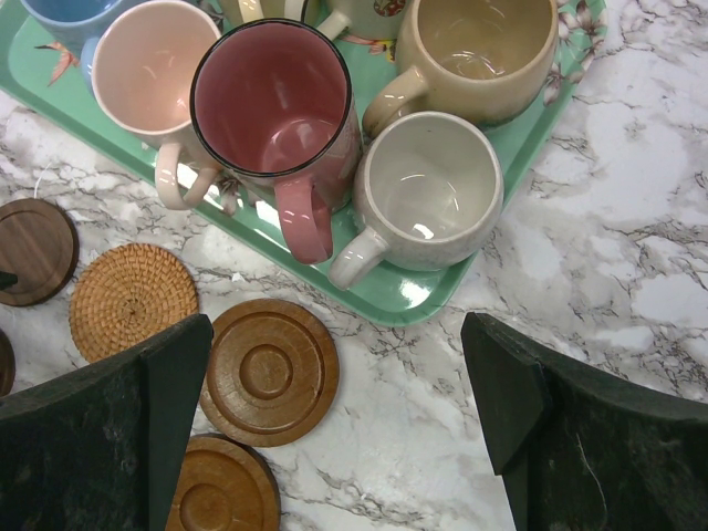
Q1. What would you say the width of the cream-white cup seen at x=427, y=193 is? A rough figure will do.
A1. 8 centimeters

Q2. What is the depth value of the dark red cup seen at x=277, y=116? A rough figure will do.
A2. 31 centimeters

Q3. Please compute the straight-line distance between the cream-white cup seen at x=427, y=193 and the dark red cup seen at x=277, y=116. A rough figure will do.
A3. 12 centimeters

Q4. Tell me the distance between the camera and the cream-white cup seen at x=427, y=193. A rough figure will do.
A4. 33 centimeters

